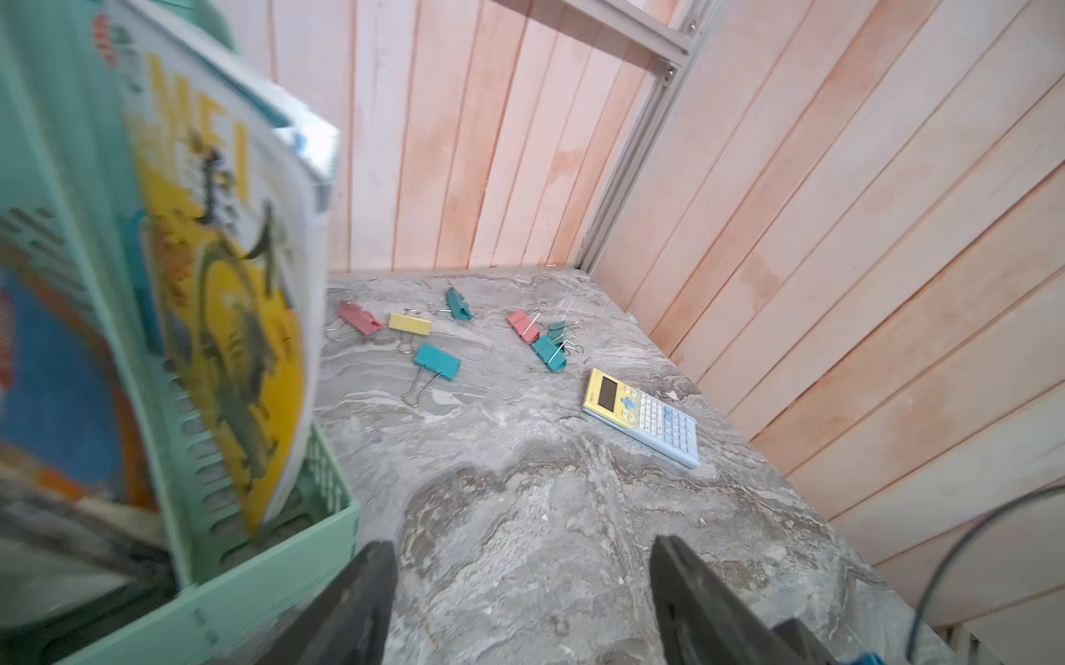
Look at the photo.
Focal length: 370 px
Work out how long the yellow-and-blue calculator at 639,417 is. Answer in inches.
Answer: 6.3 inches
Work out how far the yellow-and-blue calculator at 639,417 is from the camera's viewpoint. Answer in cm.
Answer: 48.4 centimeters
